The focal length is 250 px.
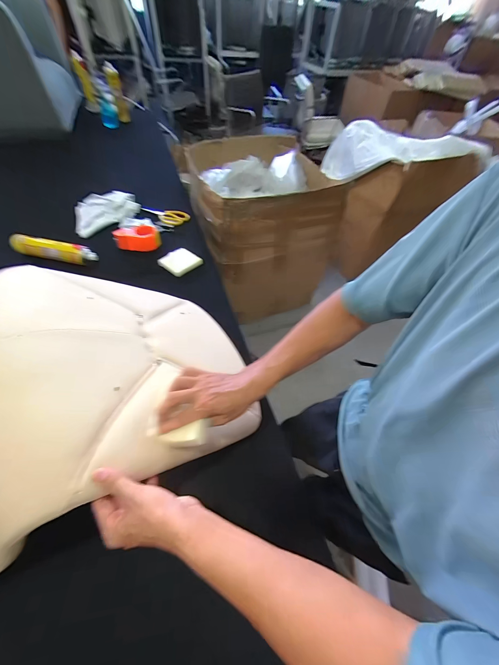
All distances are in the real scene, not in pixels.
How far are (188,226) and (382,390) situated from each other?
99.7 centimetres

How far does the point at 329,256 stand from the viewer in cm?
152.0

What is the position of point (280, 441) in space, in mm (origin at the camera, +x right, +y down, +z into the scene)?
(101, 350, 796)

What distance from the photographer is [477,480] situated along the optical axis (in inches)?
8.40

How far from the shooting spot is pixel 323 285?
1683 mm

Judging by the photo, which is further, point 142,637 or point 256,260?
point 256,260

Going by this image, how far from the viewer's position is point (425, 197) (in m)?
1.526

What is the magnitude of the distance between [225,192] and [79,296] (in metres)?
1.041

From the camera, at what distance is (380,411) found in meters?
0.362

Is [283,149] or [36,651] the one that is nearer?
[36,651]

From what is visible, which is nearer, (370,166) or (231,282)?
(231,282)

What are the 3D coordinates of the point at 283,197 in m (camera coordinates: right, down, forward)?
(0.149, -0.599, 1.096)

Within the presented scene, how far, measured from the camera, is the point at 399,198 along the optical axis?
150.1cm

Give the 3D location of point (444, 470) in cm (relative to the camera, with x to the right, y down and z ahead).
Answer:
(19.9, 14.1, 25.3)

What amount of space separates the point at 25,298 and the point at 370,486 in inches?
25.27

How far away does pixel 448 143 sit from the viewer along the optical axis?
145.7 cm

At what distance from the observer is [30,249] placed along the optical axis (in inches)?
33.05

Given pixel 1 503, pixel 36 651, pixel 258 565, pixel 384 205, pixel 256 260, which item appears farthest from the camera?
pixel 384 205

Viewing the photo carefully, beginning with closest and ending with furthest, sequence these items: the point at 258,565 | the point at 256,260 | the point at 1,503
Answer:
1. the point at 258,565
2. the point at 1,503
3. the point at 256,260

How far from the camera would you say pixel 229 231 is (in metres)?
1.121

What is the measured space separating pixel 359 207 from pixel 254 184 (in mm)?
713

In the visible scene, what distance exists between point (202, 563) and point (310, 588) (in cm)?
11.2

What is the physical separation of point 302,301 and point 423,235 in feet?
4.607
